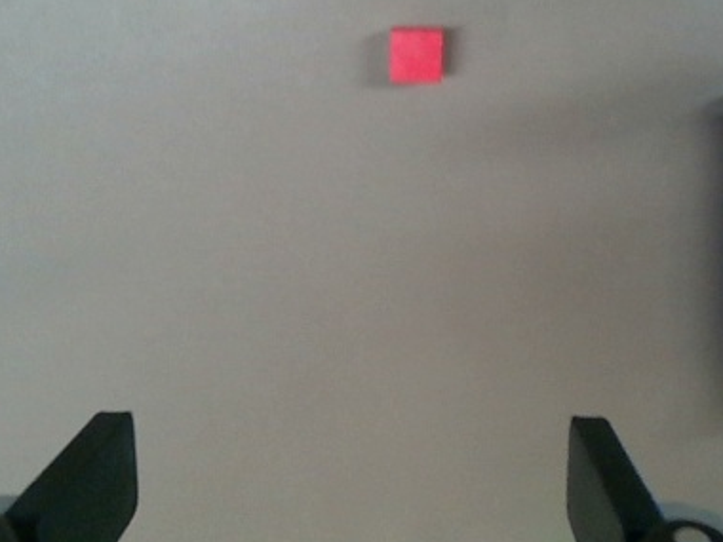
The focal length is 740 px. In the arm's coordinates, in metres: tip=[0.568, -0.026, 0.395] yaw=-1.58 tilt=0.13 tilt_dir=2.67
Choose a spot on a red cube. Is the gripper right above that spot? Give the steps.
Red cube: pixel (415, 58)
Spot straight below the gripper: (411, 166)
Error right in the picture ≈ 0.005 m
Error up in the picture ≈ 0.077 m
Picture right, in the arm's axes = (cos(yaw), sin(yaw)) = (cos(-1.58), sin(-1.58)) = (-0.009, -1.000)
Picture up, in the arm's axes = (-sin(yaw), cos(yaw)) = (1.000, -0.009)
Move = error right * picture right + error up * picture up = 0.005 * (-0.009, -1.000) + 0.077 * (1.000, -0.009) = (0.077, -0.006) m
Goal = tip + move = (0.568, -0.026) + (0.077, -0.006) = (0.645, -0.032) m
Length of the move = sqrt(0.077^2 + (-0.006)^2) = 0.077 m
Lined up (within 0.02 m)? 0.077 >= 0.02, so no
